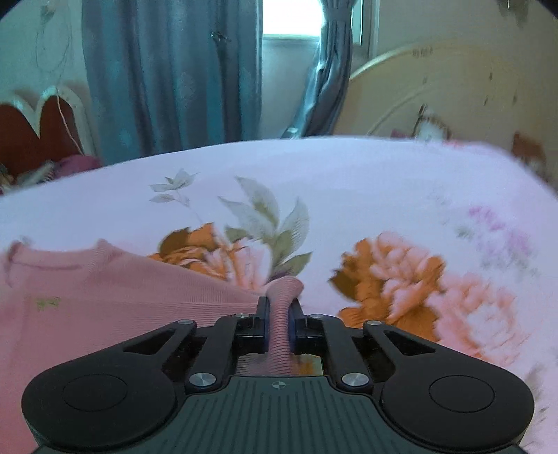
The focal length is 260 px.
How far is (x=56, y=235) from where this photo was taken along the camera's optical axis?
0.220 metres

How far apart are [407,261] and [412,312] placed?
49 millimetres

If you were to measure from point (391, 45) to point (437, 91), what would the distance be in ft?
1.053

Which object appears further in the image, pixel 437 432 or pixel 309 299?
pixel 309 299

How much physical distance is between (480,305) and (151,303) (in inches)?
9.71

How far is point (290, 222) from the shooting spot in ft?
0.748

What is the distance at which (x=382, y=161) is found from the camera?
321mm

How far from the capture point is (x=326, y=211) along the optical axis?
23.9 centimetres

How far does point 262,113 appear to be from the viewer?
1.059 meters

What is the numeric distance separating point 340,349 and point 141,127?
1263 mm

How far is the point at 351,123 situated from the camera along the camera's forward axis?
1084mm

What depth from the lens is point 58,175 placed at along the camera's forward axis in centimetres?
96.0

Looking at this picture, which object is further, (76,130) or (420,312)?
(76,130)

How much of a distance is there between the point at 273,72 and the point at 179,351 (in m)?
1.189

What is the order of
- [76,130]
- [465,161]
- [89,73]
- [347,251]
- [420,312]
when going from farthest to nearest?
1. [76,130]
2. [89,73]
3. [465,161]
4. [347,251]
5. [420,312]

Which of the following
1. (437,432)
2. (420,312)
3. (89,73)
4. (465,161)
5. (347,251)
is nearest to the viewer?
(437,432)

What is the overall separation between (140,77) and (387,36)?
1.146 meters

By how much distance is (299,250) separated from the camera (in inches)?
8.02

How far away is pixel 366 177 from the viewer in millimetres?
285

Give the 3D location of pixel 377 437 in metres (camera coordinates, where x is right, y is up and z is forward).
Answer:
(0.020, -0.039, 0.037)

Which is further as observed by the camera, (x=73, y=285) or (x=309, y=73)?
(x=309, y=73)

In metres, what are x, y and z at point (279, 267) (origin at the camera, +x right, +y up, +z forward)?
(0.002, -0.020, 0.192)

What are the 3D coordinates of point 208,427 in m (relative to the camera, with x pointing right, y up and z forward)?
(-0.014, -0.038, 0.041)
